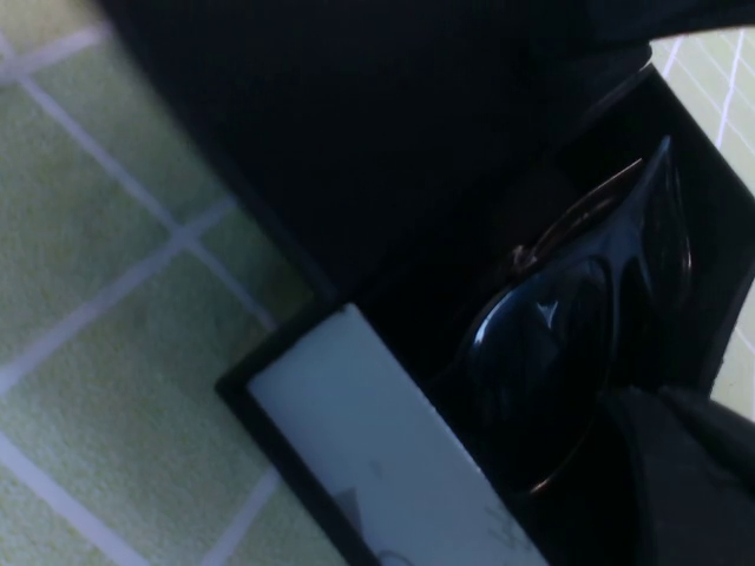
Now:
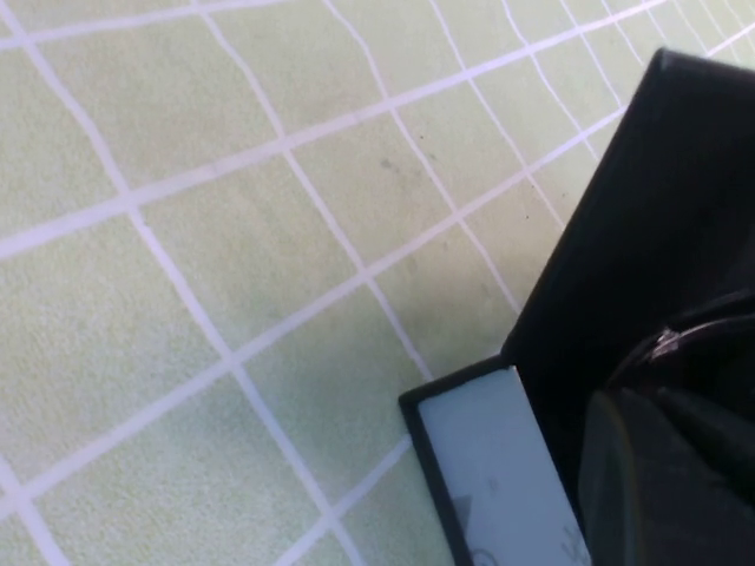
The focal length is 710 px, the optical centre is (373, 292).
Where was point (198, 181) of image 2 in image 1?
out of view
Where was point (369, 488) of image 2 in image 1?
[234, 545]
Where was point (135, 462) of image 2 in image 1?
out of view
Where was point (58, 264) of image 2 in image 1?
out of view
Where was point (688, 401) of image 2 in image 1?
on the gripper
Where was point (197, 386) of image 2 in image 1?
out of view
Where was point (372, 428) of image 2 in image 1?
[225, 455]
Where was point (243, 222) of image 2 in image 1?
out of view
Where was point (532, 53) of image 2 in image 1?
out of view
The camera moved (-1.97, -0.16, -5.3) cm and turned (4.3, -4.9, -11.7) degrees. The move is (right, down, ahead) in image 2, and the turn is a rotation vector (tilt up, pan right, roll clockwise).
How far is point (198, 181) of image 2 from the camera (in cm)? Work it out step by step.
In image 1: out of view, so can't triangulate
Depth by eye ≈ 16.6 cm
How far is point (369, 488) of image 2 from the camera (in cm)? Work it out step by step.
In image 1: (234, 545)
Lens distortion: small
Without the rotation = (234, 545) rotated by (-4.3, 4.9, 11.7) degrees = (239, 574)
Disparity in x = 239 - 369 = -130 px
Pixels from centre = 239 - 373 = -134 px
Depth = (focal length * move right - pixels from centre * move ahead) / disparity = (710 * (-1.97) - (-134) * (-5.3)) / (-130) = (-1398.7 - 710.2) / (-130) = -2108.9 / (-130) = 16.2 cm
